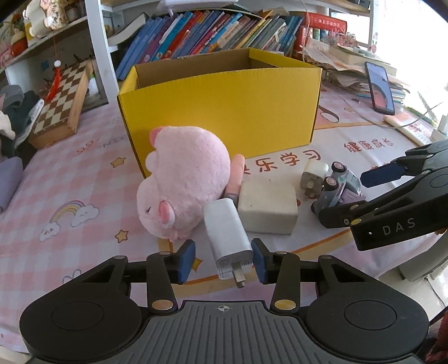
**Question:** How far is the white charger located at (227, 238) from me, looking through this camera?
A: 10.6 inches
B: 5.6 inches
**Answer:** B

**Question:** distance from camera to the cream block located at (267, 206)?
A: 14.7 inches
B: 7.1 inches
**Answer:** B

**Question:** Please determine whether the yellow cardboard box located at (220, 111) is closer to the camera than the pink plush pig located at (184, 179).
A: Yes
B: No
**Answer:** B

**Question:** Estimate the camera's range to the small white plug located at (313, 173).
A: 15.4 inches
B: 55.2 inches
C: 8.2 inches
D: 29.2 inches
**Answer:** C

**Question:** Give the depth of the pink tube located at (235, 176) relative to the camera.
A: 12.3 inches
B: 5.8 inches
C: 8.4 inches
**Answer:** C

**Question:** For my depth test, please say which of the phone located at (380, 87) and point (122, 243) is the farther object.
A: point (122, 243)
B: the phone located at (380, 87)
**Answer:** B

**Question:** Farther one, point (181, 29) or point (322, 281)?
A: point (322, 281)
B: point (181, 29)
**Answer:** B

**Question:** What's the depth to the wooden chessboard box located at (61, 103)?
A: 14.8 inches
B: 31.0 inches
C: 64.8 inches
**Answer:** A

